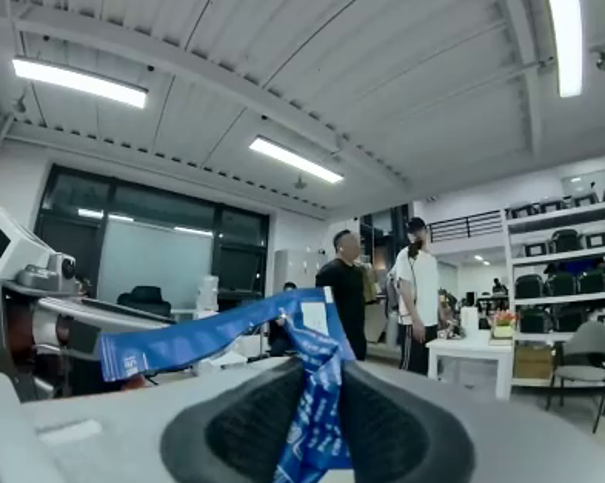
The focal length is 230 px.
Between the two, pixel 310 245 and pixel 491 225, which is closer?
pixel 310 245

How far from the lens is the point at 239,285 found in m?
4.089

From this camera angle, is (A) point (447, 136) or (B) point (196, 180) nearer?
(A) point (447, 136)

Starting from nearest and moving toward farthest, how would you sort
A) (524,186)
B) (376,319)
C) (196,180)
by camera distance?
(196,180) → (376,319) → (524,186)

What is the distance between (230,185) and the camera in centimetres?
368.7

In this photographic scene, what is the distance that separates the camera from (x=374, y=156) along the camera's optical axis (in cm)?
292.2

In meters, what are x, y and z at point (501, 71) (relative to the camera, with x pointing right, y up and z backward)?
(1.665, 1.489, -1.313)

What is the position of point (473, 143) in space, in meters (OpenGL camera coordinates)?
(2.126, 1.253, -2.357)

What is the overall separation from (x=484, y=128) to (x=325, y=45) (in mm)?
2015

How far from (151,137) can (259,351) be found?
348.6 centimetres

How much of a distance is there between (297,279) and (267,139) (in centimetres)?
235.3

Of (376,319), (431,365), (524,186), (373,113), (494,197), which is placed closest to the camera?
(431,365)

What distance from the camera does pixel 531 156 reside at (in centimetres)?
208.0

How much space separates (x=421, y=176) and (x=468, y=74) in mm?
1976

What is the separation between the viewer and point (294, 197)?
450.0 centimetres

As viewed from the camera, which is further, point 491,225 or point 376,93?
point 491,225

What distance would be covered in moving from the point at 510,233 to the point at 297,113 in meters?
2.799

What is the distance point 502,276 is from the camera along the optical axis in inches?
240.98

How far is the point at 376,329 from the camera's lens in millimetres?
3920

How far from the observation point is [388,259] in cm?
603.9

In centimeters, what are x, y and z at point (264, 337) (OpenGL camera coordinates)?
(-67.0, -163.2, -377.6)

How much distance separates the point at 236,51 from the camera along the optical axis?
1507mm

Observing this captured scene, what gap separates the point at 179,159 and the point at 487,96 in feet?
12.547
